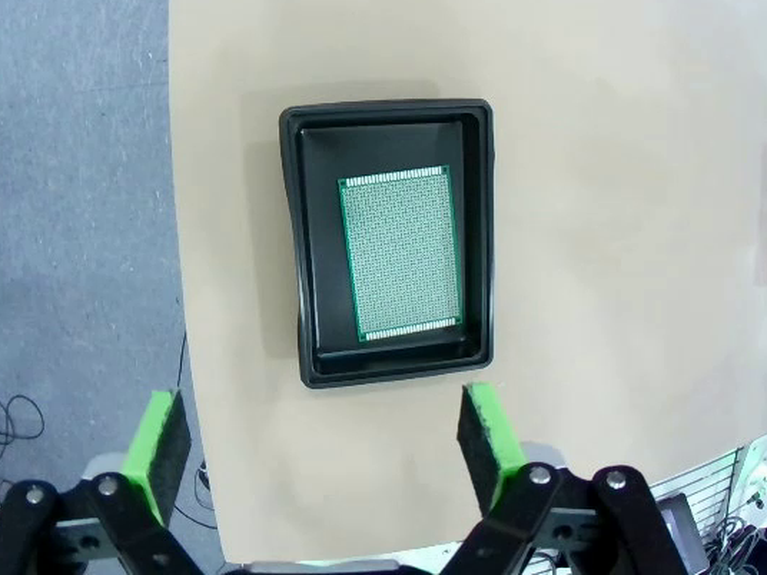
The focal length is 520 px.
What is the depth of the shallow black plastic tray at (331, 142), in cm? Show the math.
Actual size ≈ 18.8 cm
Edges: (384, 102), (405, 378)
Size in pixels = √((405 − 384)² + (378 − 102)²) = 277 px
Distance = focal length × actual size / size in pixels = 520 × 18.8 / 277 = 35.3 cm
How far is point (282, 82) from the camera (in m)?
0.336
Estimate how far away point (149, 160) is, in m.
1.171
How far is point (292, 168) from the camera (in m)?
0.315
